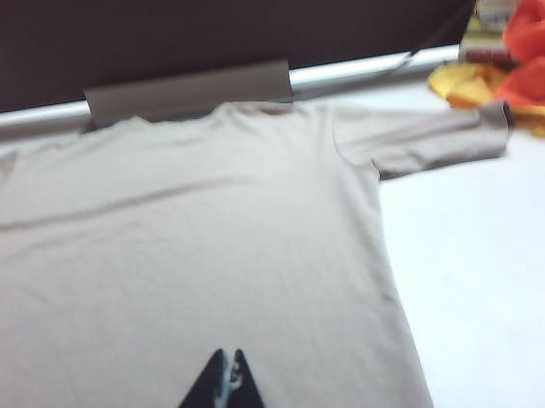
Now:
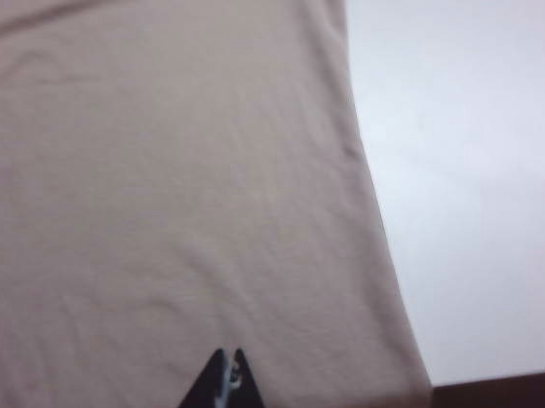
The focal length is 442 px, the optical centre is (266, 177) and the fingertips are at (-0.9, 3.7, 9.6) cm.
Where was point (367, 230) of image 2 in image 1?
[404, 361]
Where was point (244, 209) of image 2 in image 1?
[293, 341]
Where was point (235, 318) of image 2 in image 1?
out of view
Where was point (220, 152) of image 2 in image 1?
[274, 295]
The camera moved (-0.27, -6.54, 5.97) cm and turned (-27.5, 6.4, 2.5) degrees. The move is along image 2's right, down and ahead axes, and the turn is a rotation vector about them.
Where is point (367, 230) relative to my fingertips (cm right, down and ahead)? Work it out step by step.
Match in image 1: (404, 361)
Lens distortion: small
Without the rotation = (404, 361) rotated by (27.5, -6.4, -2.5) degrees = (346, 133)
Shift in y = 133 - 230 = -97 px
Pixels from centre = 133 - 177 = -44 px
Depth = (focal length * move down - pixels from centre * move ahead) / shift = (442 * (-6.54) - (-44) * 5.97) / (-97) = (-2890.68 - (-262.68)) / (-97) = -2628 / (-97) = 27.1 cm
Right of the camera = (x - centre x) * depth / focal length = (367 - 266) * 27.1 / 442 = 6.2 cm
Down from the camera = (y - centre y) * depth / focal length = (230 - 177) * 27.1 / 442 = 3.2 cm
Offset = (right, down, depth) - fingertips = (6.2, 3.2, 27.1) - (-0.9, 3.7, 9.6) = (7.1, -0.5, 17.5) cm
Between the fingers? no
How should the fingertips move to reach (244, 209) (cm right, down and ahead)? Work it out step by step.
Match in image 1: (293, 341)
Lens distortion: small
Without the rotation = (293, 341) rotated by (27.5, -6.4, -2.5) degrees = (245, 121)
Shift in y = 121 - 209 = -88 px
Pixels from centre = 121 - 177 = -56 px
Depth = (focal length * move down - pixels from centre * move ahead) / shift = (442 * (-6.54) - (-56) * 5.97) / (-88) = (-2890.68 - (-334.32)) / (-88) = -2556.36 / (-88) = 29.0 cm
Right of the camera = (x - centre x) * depth / focal length = (244 - 266) * 29.0 / 442 = -1.4 cm
Down from the camera = (y - centre y) * depth / focal length = (209 - 177) * 29.0 / 442 = 2.1 cm
Offset = (right, down, depth) - fingertips = (-1.4, 2.1, 29.0) - (-0.9, 3.7, 9.6) = (-0.5, -1.6, 19.4) cm
Between the fingers? no
